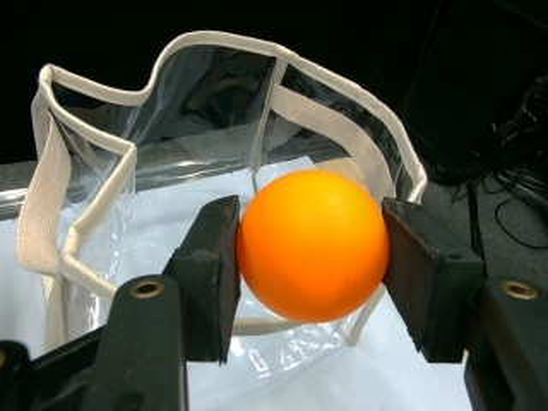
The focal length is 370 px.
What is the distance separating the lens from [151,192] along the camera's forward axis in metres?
0.453

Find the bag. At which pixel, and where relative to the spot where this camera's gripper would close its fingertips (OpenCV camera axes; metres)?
(88,214), offset (-0.092, -0.002, 0.052)

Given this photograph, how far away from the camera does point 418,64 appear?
1.351m

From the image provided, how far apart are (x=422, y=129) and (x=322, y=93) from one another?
4.651ft

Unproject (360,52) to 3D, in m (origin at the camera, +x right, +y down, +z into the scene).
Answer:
(0.335, -0.592, 1.428)

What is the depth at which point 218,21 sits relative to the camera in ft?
3.819

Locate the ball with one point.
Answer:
(314, 245)

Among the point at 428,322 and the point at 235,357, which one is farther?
the point at 235,357

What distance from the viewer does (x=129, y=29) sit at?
107.8 cm

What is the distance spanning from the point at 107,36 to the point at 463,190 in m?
1.454

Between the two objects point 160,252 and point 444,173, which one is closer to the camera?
point 160,252

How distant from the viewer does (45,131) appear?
268 millimetres

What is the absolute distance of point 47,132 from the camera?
0.269 metres

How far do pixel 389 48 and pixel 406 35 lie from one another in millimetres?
70

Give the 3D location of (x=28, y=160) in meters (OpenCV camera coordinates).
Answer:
(-0.847, -0.156, 1.290)

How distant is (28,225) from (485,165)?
1728 millimetres

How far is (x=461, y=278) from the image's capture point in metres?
0.068

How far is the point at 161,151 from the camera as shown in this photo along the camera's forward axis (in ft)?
1.234

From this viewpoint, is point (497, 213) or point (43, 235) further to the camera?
point (497, 213)
